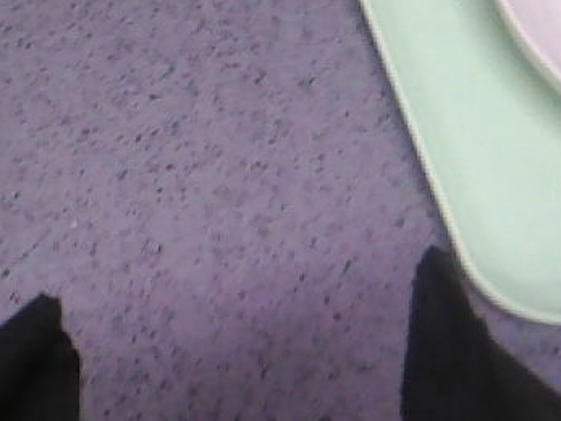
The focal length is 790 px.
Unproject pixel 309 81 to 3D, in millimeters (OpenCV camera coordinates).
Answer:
(12, -54, 334)

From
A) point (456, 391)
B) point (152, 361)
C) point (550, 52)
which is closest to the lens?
point (456, 391)

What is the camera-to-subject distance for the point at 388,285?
0.300m

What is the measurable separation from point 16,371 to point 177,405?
19.2 centimetres

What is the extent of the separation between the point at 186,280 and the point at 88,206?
0.049 m

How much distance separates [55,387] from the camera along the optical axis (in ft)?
0.349

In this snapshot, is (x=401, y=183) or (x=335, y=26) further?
(x=335, y=26)

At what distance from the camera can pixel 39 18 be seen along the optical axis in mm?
340

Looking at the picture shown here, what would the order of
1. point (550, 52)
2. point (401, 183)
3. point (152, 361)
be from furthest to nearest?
point (550, 52)
point (401, 183)
point (152, 361)

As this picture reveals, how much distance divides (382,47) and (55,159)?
14.0cm

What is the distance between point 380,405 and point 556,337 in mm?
70

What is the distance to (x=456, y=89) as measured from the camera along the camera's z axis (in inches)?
13.10

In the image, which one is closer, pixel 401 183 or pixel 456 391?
pixel 456 391

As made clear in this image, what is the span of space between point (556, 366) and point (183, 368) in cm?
13.3

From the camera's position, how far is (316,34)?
0.343m

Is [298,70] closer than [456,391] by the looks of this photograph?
No

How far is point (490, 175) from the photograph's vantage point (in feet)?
1.041

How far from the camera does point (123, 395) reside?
0.914ft

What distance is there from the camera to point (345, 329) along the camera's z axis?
29.2cm

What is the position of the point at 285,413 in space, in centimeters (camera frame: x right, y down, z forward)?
(0.2, 7.0, 27.9)

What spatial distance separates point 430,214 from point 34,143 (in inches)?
6.30

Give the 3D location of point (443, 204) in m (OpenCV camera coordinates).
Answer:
(0.061, -0.002, 0.298)

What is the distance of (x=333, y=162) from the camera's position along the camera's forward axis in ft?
1.047
